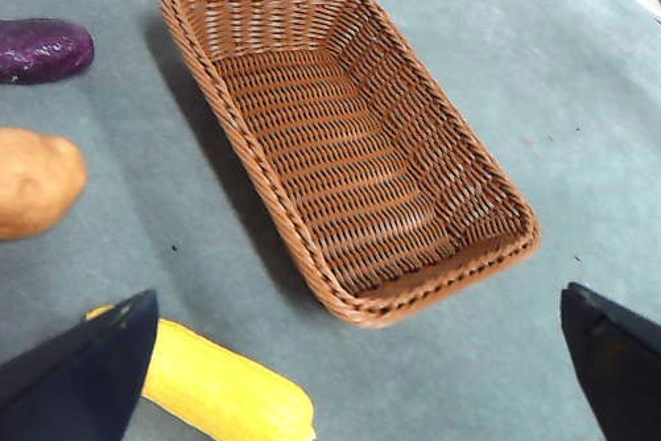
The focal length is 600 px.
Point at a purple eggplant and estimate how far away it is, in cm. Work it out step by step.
Pixel: (28, 50)
Opposite edges: (11, 20), (11, 82)
Size in the image = 82 - 20 = 62 px
True size ~ 4.1 cm
Distance = focal length * true size / size in the image = 600 * 4.1 / 62 = 39.7 cm
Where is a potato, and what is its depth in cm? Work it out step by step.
Pixel: (4, 182)
Opposite edges: (9, 128), (9, 238)
Size in the image = 238 - 128 = 110 px
True size ~ 6.0 cm
Distance = focal length * true size / size in the image = 600 * 6.0 / 110 = 32.7 cm
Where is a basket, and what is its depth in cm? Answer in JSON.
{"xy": [395, 210], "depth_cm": 47.3}
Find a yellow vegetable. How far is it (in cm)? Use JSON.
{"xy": [253, 411], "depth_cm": 30.4}
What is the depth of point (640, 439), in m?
0.103
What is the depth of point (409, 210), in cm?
47.9
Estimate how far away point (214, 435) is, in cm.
31.0
